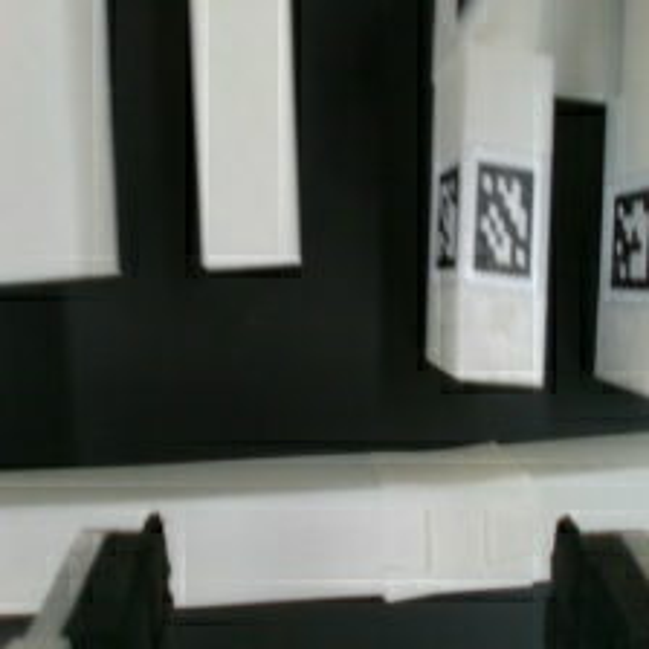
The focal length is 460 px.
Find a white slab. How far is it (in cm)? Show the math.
Position in the image: (244, 79)
Endpoints: (199, 135), (294, 131)
Size in pixels = √((294 − 199)² + (135 − 131)²) = 95 px
Real size ≈ 3.1 cm
Depth = focal length × real size / size in pixels = 460 × 3.1 / 95 = 15.0 cm
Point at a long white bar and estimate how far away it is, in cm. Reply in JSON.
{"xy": [389, 525], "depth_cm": 15.2}
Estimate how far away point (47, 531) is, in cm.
15.2
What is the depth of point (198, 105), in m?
0.147
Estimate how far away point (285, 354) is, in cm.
17.9
